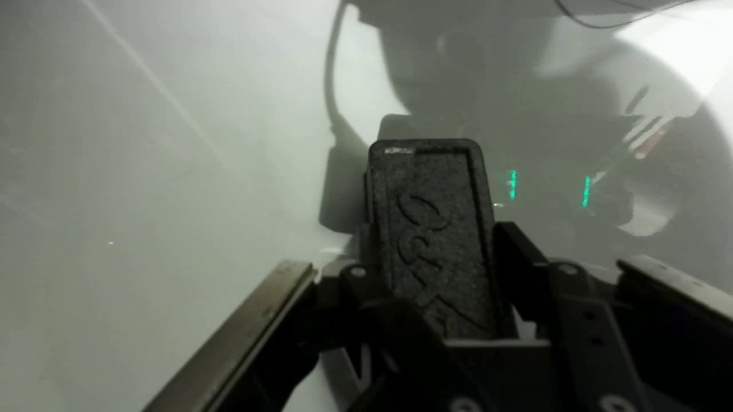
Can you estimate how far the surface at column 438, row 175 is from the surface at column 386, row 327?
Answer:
About 9 cm, straight-line.
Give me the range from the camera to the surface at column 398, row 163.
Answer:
Estimated at 17 cm.
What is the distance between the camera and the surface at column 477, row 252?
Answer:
Around 16 cm.
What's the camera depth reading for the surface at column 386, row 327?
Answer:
Looks like 9 cm.
